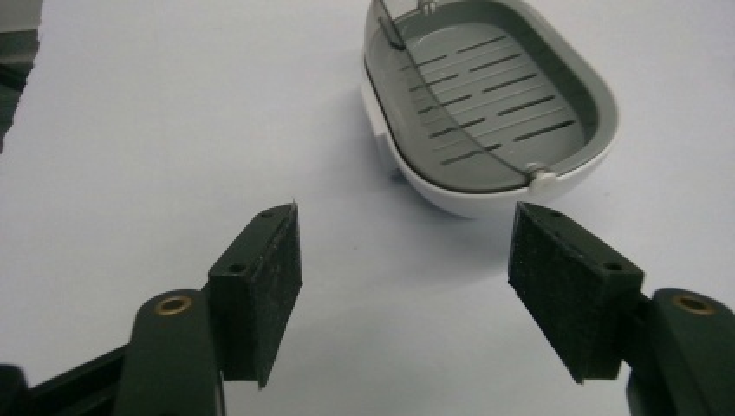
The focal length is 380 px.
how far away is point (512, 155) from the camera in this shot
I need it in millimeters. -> I'd say 151 millimetres.
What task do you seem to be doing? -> I seem to be reaching toward or working with a white container that has a clear lid, though the exact task isn't clear.
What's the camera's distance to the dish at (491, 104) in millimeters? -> Maybe 169 millimetres.
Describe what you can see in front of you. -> A white surface fills most of the view, with a rounded white container near the top that has a slotted grey tray inside and a clear lid. Two dark gripper fingers reach in from the lower left and lower right, with nothing between them. A small dark area shows past the edge of the white surface at the upper left.
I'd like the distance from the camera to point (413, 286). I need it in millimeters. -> It's roughly 156 millimetres from the lens.
